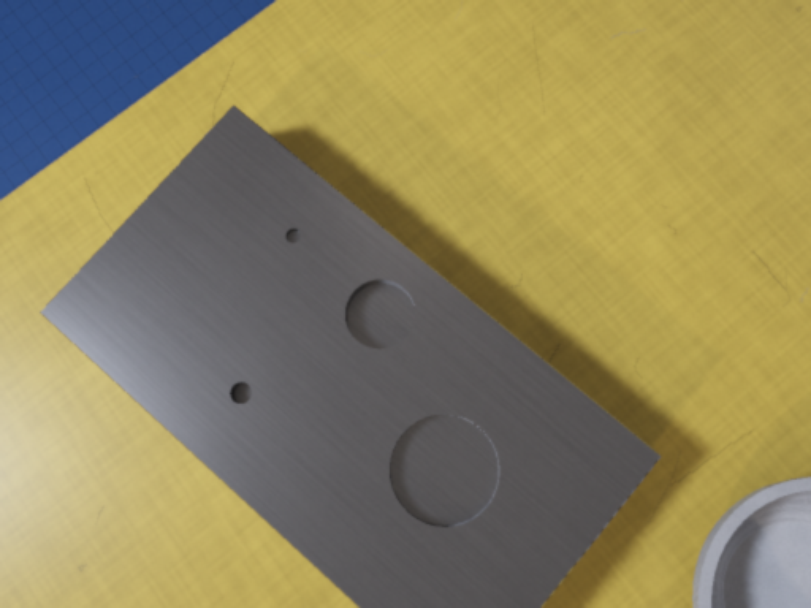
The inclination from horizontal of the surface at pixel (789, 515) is 41 deg.
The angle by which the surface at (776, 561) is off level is 0 deg.
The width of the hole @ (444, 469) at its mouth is 4 cm.
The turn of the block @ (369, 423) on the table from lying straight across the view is 41 deg.
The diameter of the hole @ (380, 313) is 3 cm.
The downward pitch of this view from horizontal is 79 deg.
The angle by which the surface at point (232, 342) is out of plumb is 90 deg.
